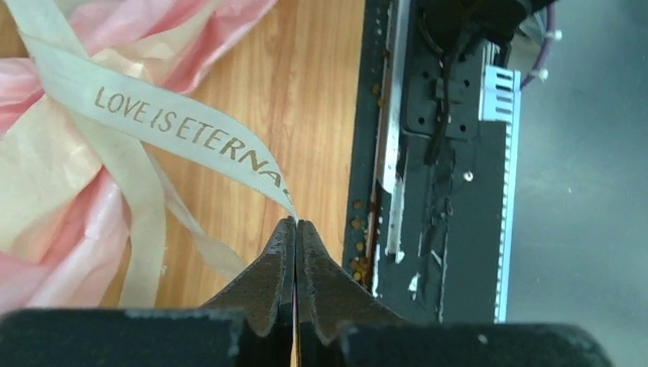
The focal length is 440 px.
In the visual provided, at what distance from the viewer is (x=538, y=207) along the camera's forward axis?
1.357ft

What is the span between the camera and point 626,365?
1.428 feet

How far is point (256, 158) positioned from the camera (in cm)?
15.4

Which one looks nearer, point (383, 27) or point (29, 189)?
point (29, 189)

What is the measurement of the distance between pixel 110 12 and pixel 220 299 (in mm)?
253

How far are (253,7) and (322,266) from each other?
0.255m

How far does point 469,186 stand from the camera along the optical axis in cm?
38.9

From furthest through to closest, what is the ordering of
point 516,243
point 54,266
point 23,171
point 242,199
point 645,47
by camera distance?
point 645,47 > point 516,243 > point 242,199 > point 54,266 > point 23,171

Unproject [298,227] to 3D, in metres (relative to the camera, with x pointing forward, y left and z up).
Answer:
(0.132, 0.008, -0.013)

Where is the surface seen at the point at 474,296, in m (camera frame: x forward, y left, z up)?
(0.388, -0.130, -0.099)

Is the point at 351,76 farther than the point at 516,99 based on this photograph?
No

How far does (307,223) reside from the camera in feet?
0.448

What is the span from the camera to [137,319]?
0.109ft

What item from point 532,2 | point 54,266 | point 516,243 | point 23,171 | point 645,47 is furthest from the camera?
point 645,47

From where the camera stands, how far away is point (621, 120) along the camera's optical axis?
0.447 meters

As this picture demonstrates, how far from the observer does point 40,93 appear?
0.250 metres

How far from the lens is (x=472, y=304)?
15.23 inches

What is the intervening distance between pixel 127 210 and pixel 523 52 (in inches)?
14.74

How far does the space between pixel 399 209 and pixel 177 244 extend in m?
0.182

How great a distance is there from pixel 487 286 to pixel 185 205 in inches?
10.52

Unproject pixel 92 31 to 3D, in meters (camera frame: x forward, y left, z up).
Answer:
(0.261, 0.145, 0.095)

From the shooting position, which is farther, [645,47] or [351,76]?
[645,47]

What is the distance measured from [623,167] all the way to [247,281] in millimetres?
474
